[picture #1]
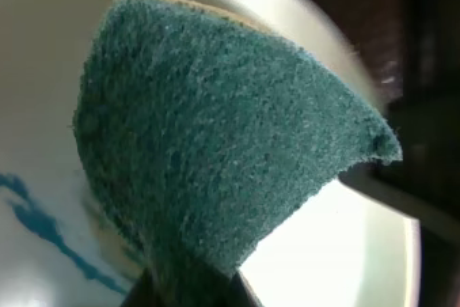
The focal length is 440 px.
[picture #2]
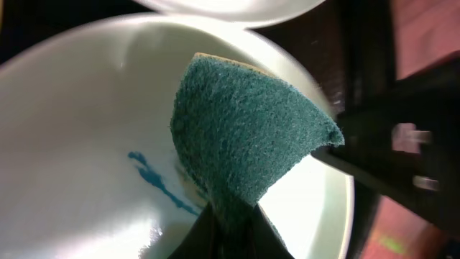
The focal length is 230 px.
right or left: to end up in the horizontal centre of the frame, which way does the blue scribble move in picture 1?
right
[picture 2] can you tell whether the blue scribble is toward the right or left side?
left
